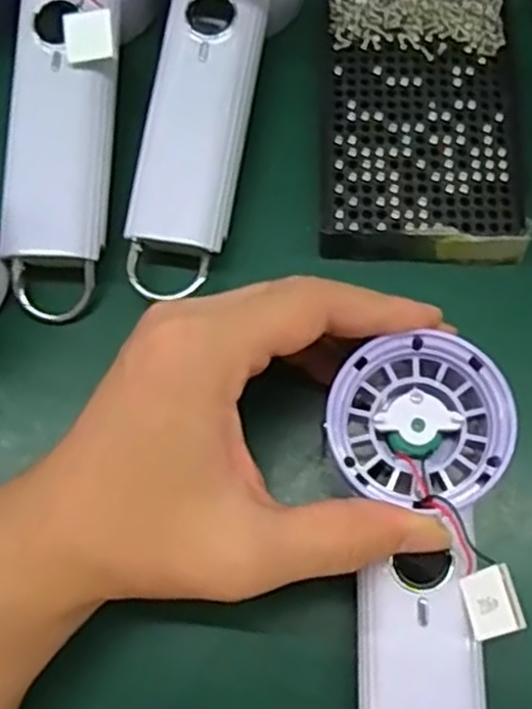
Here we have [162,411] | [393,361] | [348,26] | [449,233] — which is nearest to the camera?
[162,411]

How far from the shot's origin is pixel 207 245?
0.317 meters

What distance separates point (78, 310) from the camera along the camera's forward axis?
1.084 ft

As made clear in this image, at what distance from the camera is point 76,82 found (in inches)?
12.87

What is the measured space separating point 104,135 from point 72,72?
2.8cm

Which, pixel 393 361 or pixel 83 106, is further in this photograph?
pixel 83 106

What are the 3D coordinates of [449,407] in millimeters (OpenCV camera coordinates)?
(64, 19, 262)

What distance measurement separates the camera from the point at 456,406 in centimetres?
26.2

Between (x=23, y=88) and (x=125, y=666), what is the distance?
0.234 m

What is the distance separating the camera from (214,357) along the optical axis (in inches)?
8.89

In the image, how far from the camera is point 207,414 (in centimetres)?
22.6

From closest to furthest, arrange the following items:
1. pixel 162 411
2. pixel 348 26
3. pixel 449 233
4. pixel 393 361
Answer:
pixel 162 411, pixel 393 361, pixel 449 233, pixel 348 26

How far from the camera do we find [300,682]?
28.7cm

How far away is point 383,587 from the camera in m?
0.251

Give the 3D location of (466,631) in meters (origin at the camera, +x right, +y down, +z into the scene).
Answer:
(0.065, 0.090, 0.244)

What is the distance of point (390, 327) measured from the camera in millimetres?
257

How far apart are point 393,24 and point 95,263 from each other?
0.571ft

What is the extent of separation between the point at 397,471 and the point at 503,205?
5.34 inches

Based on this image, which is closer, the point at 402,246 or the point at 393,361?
the point at 393,361

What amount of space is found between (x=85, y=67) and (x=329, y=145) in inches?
4.18

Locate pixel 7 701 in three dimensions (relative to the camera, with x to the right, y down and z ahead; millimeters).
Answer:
(-82, 111, 255)
